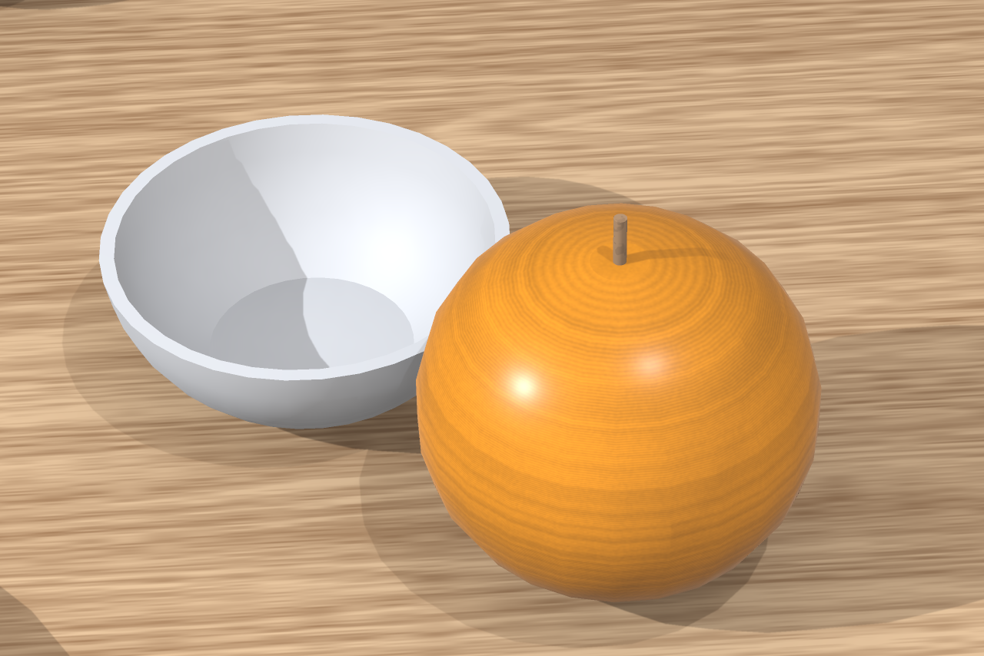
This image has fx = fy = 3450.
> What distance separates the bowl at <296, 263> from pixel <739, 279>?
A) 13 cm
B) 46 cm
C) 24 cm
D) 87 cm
A)
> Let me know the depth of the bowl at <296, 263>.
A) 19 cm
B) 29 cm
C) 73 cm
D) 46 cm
C)
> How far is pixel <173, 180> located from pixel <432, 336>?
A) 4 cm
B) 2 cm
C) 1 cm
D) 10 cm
D)
